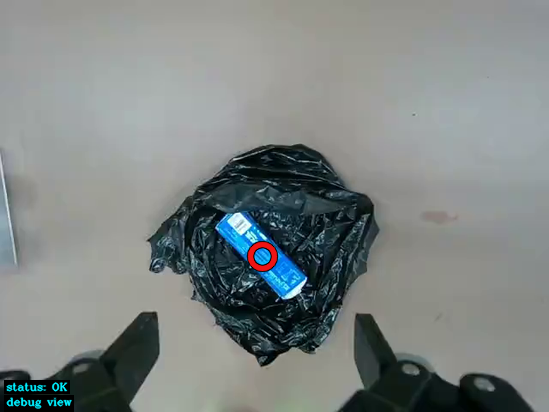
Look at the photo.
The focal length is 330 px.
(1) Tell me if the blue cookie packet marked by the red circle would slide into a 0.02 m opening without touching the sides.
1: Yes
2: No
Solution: 2
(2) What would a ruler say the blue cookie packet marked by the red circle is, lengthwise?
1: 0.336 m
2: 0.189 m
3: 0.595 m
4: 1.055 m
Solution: 2
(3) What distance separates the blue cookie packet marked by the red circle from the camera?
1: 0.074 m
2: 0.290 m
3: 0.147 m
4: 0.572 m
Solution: 4
